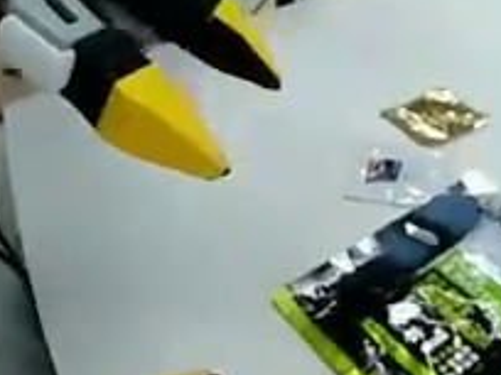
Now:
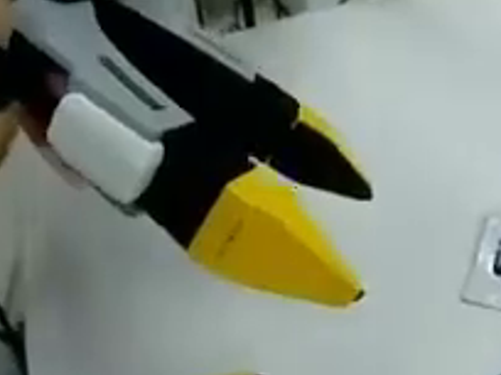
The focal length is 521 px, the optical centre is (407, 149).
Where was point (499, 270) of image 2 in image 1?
[371, 178]
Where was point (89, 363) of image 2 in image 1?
[78, 265]
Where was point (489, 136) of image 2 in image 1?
[367, 96]
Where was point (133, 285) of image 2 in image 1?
[108, 211]
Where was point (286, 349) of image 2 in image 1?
[221, 235]
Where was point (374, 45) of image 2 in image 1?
[280, 42]
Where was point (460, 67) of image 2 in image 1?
[347, 52]
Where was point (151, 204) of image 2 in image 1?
moved
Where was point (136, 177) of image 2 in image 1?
moved
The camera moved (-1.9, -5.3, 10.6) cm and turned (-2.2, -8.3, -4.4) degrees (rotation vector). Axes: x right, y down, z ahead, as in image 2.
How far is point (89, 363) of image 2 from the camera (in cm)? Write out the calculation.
Match in image 1: (78, 265)
Lens distortion: too large to triangulate
Depth by eye ≈ 19.3 cm
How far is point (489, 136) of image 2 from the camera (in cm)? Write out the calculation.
Match in image 1: (367, 96)
Lens distortion: small
With the camera's turn undone = (367, 96) rotated by (2.2, 8.3, 4.4) degrees = (448, 76)
Disparity in y = 76 − 136 = -60 px
Pixels from centre = 76 − 149 = -73 px
Depth = (focal length × move down − pixels from centre × move ahead) ÷ disparity = (521 × (-5.3) − (-73) × 10.6) ÷ (-60) = (-2761.3 − (-773.8)) ÷ (-60) = -1987.5 ÷ (-60) = 33.1 cm
